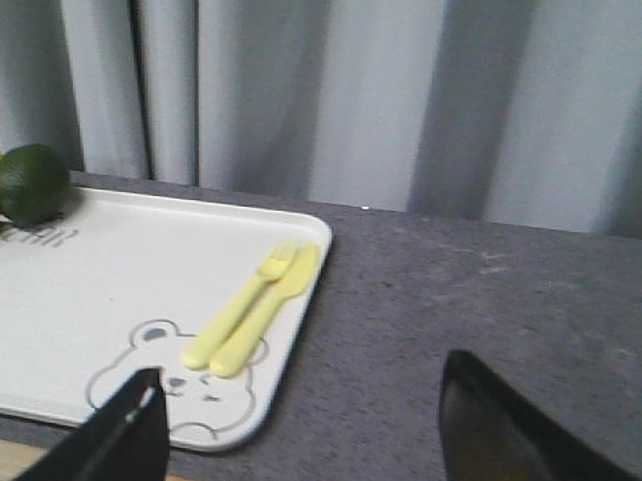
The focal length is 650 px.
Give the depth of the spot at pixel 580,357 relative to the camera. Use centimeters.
About 48.0 cm.
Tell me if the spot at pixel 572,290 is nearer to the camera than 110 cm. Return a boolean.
true
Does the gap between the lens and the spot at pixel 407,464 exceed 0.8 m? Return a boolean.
false
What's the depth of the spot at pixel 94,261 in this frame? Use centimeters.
Around 55.6 cm.
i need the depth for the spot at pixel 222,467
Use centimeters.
It's about 39.4 cm away.
